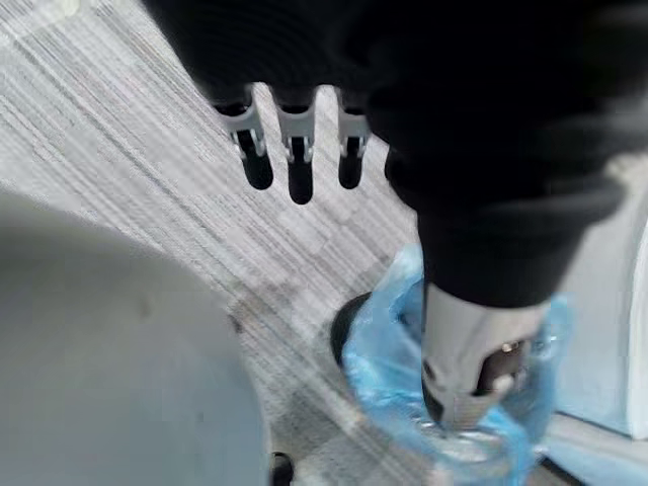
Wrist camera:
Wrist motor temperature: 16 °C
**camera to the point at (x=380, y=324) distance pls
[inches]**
approx. 12.6 inches

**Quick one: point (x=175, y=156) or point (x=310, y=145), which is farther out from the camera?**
point (x=175, y=156)

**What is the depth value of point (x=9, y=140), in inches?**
approx. 18.7 inches

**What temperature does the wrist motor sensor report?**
16 °C

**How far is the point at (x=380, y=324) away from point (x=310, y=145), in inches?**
approx. 8.6 inches

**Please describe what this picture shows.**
A blurry view from a robot's wrist shows black and silver robotic fingers above a bin lined with translucent blue plastic, with a striped grey floor and a smooth grey-white surface nearby.

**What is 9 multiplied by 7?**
63

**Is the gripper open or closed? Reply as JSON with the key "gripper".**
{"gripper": "open"}

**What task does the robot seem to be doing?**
It seems to be reaching toward a bin with a blue liner, perhaps to drop something in or handle the liner.

